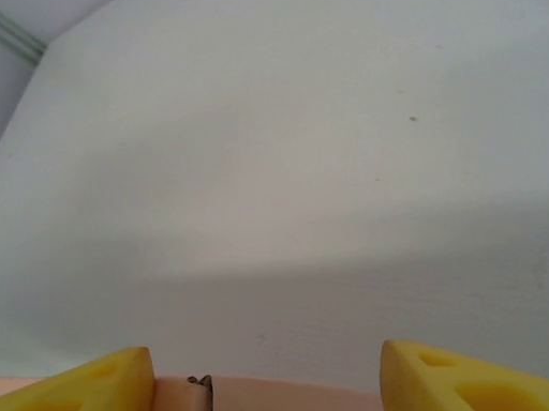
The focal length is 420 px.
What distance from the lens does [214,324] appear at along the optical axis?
0.738 feet

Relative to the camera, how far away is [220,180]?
0.275m

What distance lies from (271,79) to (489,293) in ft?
0.643

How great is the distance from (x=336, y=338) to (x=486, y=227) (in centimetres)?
7.6

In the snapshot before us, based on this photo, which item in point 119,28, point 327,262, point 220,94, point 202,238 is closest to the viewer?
point 327,262

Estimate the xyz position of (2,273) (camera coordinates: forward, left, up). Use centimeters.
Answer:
(42.0, 28.2, -7.1)

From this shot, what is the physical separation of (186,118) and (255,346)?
0.200 metres

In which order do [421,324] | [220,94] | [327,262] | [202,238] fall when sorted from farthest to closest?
[220,94]
[202,238]
[327,262]
[421,324]

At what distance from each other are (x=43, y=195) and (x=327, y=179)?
0.352 metres

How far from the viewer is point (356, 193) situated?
209 millimetres

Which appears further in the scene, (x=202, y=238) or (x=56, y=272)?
(x=56, y=272)

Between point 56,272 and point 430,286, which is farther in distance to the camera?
point 56,272

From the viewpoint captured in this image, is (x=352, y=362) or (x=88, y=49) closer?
(x=352, y=362)

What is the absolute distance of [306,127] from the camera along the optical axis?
0.249 m

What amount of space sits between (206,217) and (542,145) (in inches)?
7.15

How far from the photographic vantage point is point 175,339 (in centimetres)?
23.7

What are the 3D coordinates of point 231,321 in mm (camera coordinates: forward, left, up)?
(220, 23, -61)

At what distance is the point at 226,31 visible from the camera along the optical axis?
355 mm

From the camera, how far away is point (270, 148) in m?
0.260

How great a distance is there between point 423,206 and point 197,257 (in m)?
0.136

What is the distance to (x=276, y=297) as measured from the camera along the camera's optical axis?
0.210m

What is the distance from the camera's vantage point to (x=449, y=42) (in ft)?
0.705

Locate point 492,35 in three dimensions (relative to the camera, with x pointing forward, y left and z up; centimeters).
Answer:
(20.2, -10.4, 8.1)
